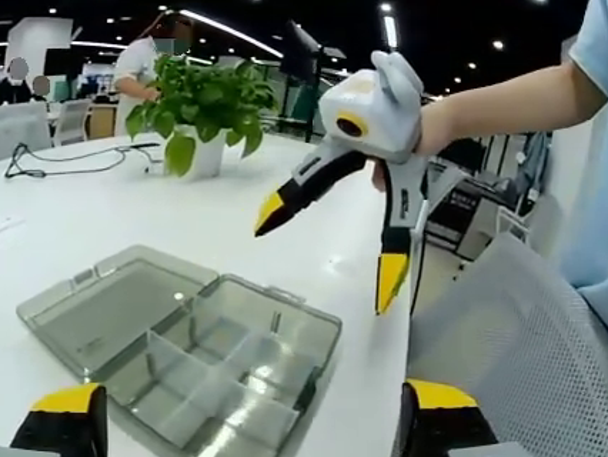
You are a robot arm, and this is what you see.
The distance from the camera to the spot at (x=403, y=257) minus the distance to the spot at (x=300, y=432) comes out to 4.8 centimetres.
The distance from the camera to the spot at (x=291, y=360) minus the distance to the spot at (x=348, y=426) comes out to 5.0 centimetres.
The distance from the camera to the spot at (x=273, y=46) minus the distance to the spot at (x=213, y=126) comes out to 410.6 centimetres.
In camera coordinates, the spot at (x=410, y=42) has a depth of 403.0 centimetres.
